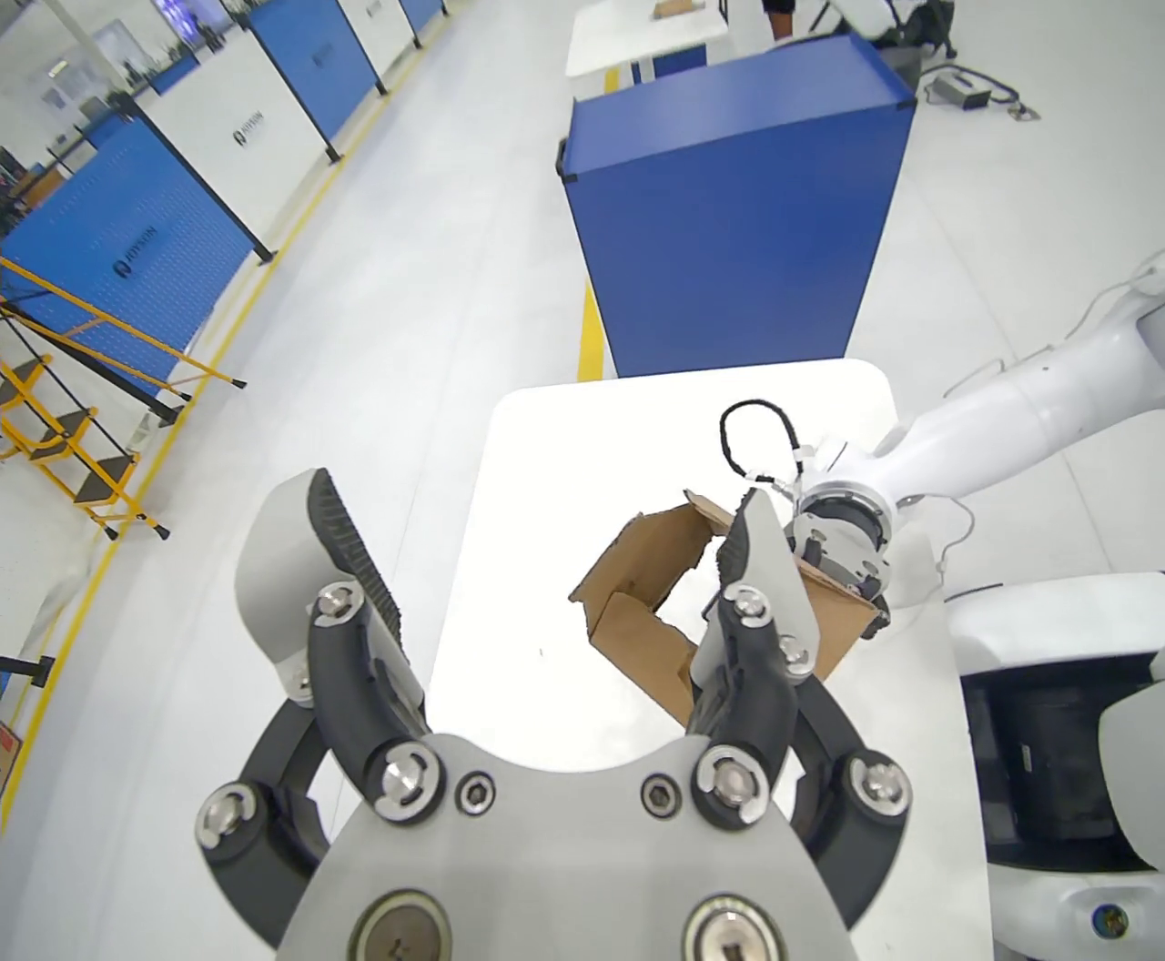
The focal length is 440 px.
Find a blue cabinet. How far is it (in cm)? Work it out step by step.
Pixel: (728, 227)
Endpoints: (584, 258), (897, 179)
Size in pixels = sqrt((897 - 584)^2 + (258 - 179)^2) = 323 px
Real size: about 61.7 cm
Depth = focal length * real size / size in pixels = 440 * 61.7 / 323 = 84.0 cm
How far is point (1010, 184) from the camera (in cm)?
150.3
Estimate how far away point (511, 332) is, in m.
1.898
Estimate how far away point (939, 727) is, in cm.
40.0
